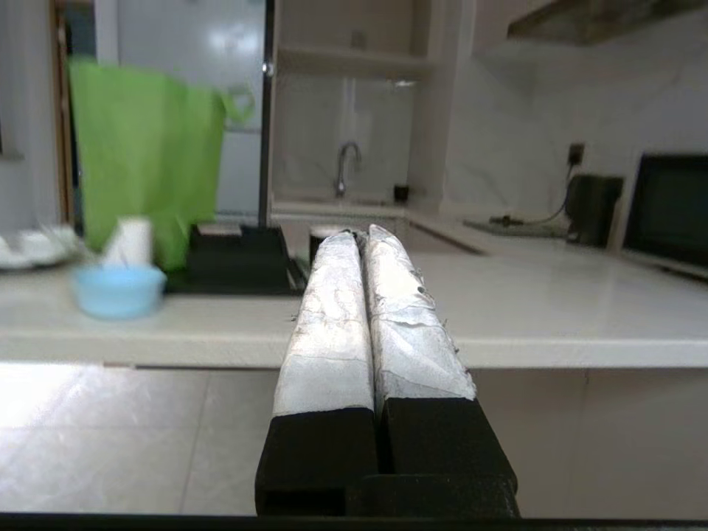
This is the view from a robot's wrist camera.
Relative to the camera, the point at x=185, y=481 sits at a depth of 155.3cm.
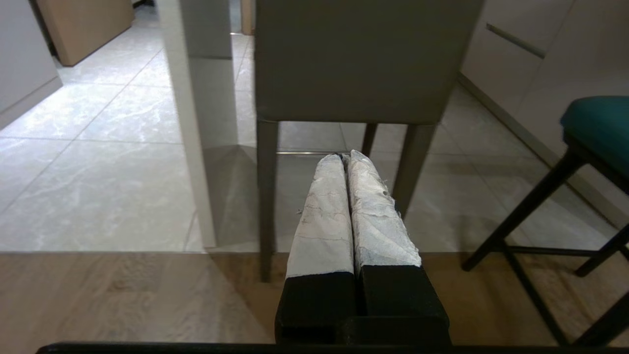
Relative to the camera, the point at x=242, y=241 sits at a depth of 104.7cm.
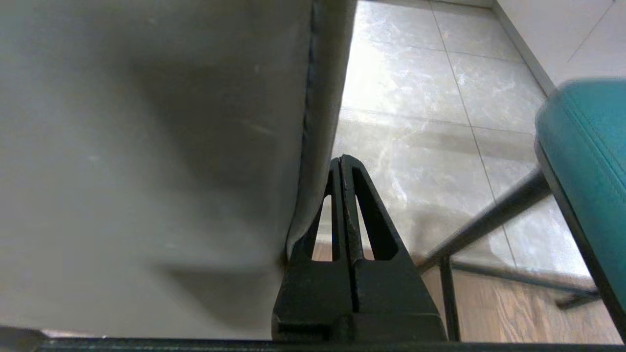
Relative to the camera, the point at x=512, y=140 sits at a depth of 126.1cm.
